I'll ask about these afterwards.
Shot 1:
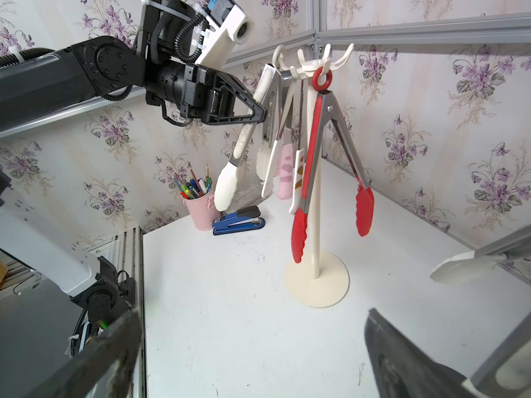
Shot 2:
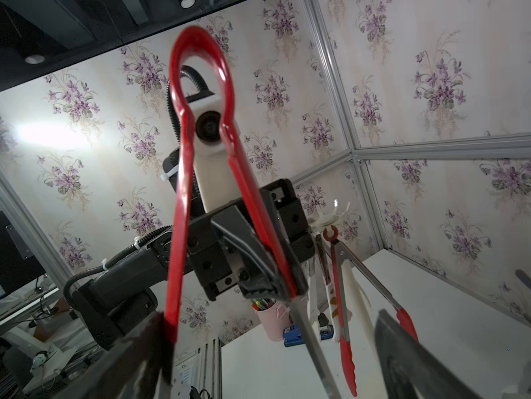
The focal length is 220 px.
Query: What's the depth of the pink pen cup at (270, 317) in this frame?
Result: 68.9 cm
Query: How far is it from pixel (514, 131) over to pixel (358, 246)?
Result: 58.7 cm
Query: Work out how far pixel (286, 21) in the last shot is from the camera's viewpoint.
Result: 71.5 cm
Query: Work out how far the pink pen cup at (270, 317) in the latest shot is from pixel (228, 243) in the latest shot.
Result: 60.9 cm
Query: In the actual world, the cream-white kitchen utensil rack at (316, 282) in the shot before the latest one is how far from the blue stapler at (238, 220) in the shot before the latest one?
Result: 26.3 cm
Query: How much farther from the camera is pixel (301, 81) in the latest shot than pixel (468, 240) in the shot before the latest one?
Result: 19.9 cm
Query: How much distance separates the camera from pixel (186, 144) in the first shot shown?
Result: 69.6 cm
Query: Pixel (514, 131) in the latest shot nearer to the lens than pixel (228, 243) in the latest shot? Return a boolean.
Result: false
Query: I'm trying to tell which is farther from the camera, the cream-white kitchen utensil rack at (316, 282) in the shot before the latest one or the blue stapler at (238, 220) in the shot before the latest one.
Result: the blue stapler
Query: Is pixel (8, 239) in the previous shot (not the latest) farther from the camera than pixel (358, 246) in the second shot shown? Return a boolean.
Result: false
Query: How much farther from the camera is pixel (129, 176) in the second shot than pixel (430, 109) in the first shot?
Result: 15.4 cm
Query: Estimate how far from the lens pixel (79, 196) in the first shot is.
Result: 62.0 cm
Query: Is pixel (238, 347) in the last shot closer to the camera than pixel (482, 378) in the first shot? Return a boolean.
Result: false
